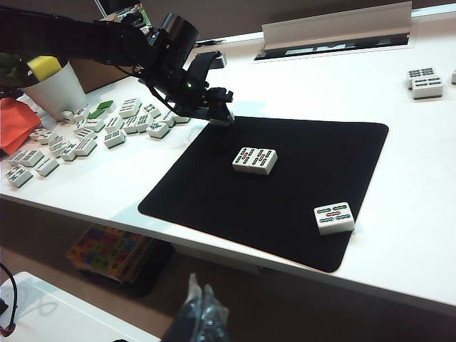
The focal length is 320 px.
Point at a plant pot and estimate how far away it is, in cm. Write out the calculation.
Pixel: (59, 92)
Edges: (39, 105), (79, 83)
Span in pixels = sqrt((79 - 39)**2 + (105 - 83)**2) = 46 px
True span ~ 13.0 cm
Distance = focal length * true span / span in pixels = 320 * 13.0 / 46 = 90.4 cm
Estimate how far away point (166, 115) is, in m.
0.773
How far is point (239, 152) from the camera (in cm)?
57.4
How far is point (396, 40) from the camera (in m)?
0.728
